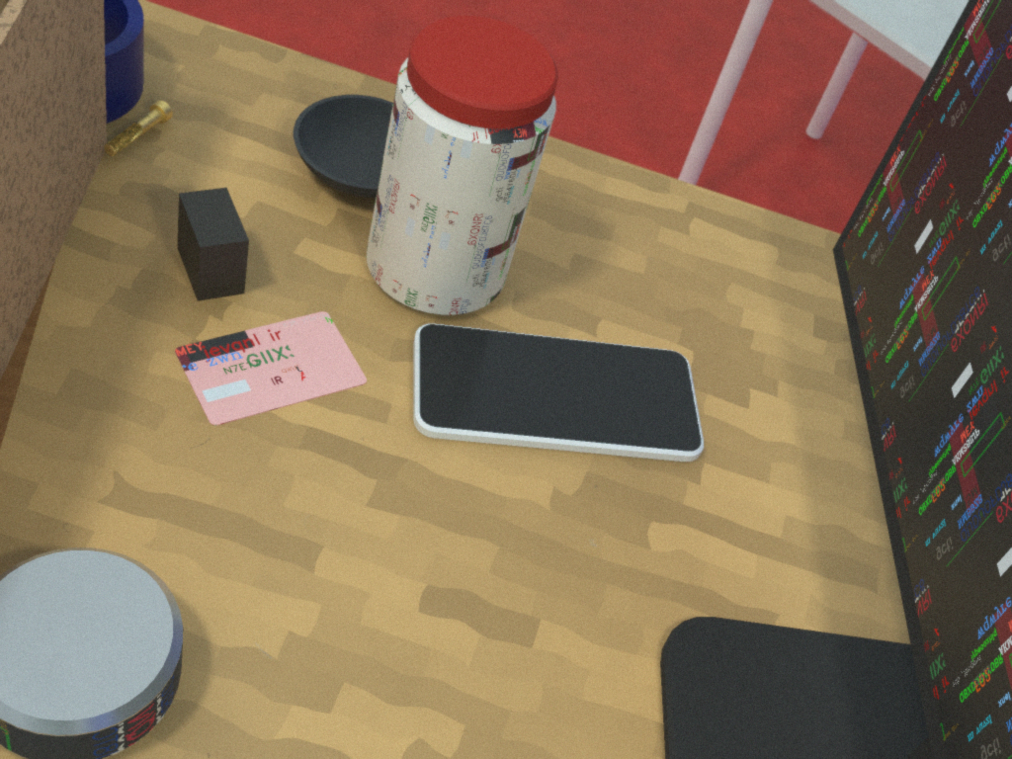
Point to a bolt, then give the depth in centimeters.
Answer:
(139, 127), 76.6 centimeters

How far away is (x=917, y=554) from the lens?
0.550 metres

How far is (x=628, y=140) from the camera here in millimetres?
2130

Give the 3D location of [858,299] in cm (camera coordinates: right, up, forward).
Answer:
(17.6, 4.0, 65.6)

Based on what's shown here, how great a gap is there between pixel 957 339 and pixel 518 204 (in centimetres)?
23.8

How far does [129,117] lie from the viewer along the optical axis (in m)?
0.784

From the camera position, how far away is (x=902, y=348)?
597 millimetres

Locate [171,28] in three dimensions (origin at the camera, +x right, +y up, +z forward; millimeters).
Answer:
(-216, 227, 847)

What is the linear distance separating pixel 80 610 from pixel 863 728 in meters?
0.350

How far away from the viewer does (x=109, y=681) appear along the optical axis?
1.692 feet

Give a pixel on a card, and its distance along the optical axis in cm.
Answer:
[269,368], 68.0 cm

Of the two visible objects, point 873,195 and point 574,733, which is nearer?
point 574,733

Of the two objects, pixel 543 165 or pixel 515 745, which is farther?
pixel 543 165

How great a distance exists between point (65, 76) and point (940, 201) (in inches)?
16.52

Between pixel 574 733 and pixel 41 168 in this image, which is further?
pixel 41 168

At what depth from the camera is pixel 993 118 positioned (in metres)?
0.546

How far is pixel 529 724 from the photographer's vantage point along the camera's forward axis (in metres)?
0.580

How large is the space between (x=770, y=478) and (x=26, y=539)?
0.375 meters

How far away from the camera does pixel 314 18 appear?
2.167 metres
